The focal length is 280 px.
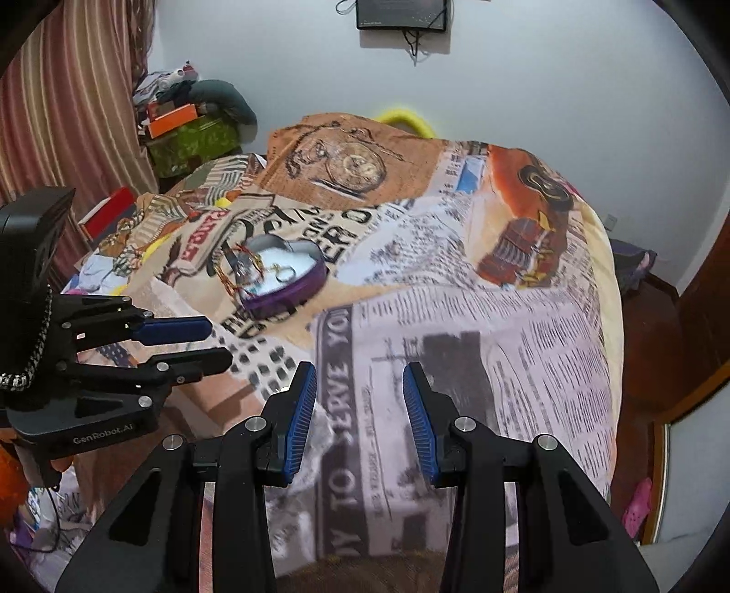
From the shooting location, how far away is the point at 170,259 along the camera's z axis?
13.86 inches

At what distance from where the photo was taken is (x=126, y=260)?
0.611 metres

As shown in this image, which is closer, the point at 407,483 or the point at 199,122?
the point at 407,483

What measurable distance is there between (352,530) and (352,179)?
565mm

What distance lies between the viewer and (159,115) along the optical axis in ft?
3.266

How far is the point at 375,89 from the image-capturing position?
1.071 meters

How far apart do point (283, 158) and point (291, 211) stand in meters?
0.193

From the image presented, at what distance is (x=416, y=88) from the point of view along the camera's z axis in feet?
3.289

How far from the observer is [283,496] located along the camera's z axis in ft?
0.439

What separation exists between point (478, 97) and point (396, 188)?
903mm

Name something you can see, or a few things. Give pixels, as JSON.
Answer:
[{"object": "striped curtain", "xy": [68, 91]}]

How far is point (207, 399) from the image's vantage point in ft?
0.592

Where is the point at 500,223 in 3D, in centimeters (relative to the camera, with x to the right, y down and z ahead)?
(23.3, -12.6, 39.9)

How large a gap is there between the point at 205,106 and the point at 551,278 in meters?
1.694

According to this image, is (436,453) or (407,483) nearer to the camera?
(436,453)

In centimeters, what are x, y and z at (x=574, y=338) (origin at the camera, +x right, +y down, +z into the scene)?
(23.4, 3.9, 23.3)

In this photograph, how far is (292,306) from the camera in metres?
0.288

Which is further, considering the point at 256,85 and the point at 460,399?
the point at 256,85
